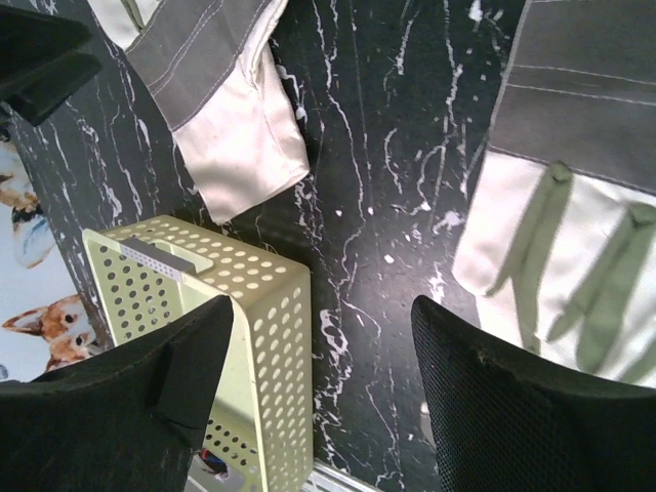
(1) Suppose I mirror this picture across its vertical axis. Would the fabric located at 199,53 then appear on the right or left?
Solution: right
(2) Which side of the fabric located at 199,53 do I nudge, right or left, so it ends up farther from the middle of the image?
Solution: right
